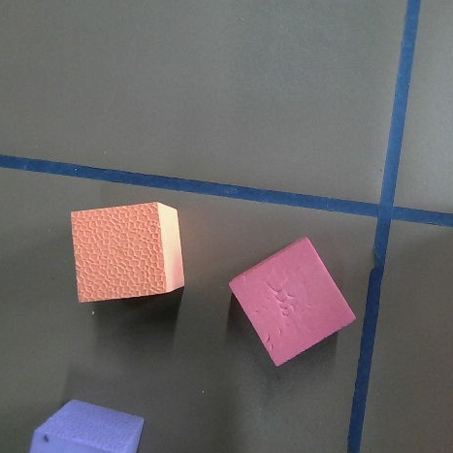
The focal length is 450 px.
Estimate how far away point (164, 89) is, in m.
0.356
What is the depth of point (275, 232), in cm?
34.7
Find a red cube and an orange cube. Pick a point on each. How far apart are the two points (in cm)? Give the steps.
Red cube: at (293, 302), depth ≈ 28.7 cm
Orange cube: at (126, 251), depth ≈ 29.2 cm
Difference in the image plane ≈ 11.3 cm
Depth difference = 29.2 − 28.7 = 0.5 cm
Straight-line distance = √(difference in the image plane² + depth difference²) = √(11.3² + 0.5²) = 11.3 cm
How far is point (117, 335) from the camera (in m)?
0.353
